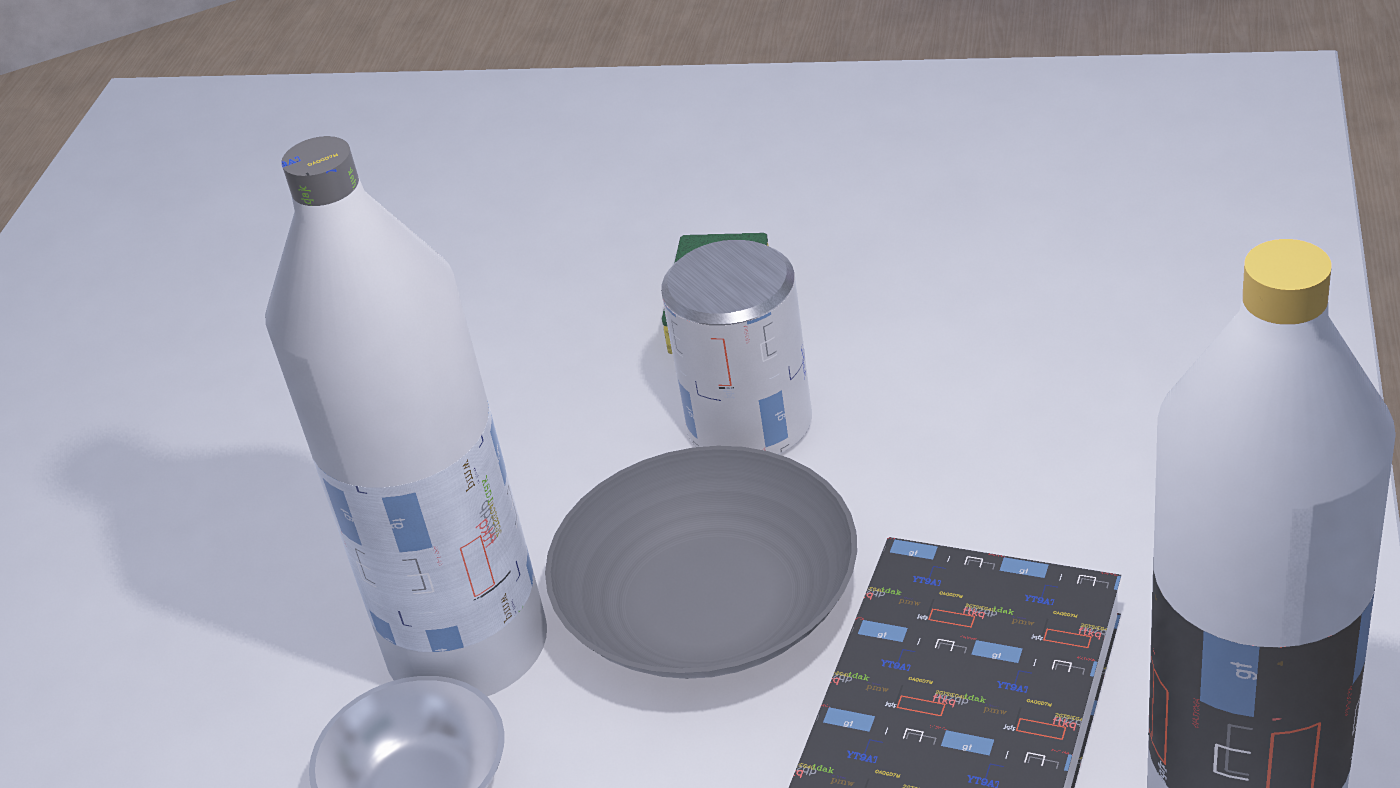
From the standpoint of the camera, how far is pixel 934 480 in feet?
3.563

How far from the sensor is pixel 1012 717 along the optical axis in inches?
36.07

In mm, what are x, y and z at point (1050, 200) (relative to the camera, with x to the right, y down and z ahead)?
(228, -126, 1268)

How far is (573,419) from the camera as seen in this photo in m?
1.166

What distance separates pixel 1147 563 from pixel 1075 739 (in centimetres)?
14.9

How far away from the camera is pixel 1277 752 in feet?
2.654

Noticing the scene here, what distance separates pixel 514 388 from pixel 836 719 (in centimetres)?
35.7

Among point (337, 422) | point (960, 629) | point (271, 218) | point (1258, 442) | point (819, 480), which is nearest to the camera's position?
point (1258, 442)

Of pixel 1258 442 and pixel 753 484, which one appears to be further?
pixel 753 484

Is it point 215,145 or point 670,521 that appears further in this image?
point 215,145

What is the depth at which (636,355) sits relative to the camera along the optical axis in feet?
3.949

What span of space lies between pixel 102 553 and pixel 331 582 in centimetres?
14.8

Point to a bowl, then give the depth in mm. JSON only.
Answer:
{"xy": [701, 561], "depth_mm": 1056}

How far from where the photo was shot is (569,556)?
1038 millimetres

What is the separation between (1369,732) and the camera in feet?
3.016

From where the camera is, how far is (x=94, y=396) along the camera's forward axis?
1244mm

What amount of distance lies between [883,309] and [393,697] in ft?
1.323

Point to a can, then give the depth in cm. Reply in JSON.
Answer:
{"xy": [738, 346], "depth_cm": 105.5}

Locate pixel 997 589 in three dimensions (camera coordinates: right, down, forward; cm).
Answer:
(14.9, 9.8, 97.8)
